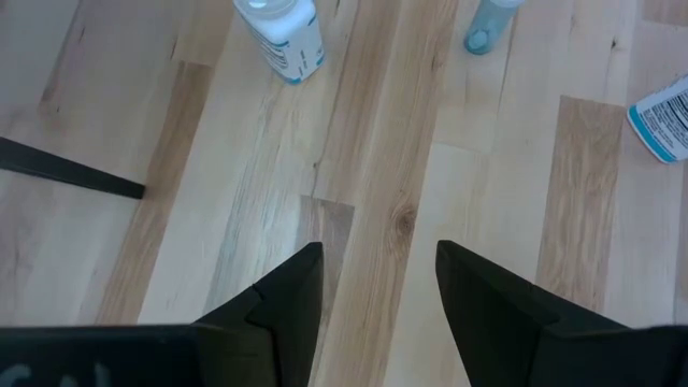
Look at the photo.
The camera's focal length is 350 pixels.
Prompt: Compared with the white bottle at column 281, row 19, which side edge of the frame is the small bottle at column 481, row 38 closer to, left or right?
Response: right

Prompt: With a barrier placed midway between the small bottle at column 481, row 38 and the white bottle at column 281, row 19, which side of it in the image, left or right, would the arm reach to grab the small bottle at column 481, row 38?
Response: right

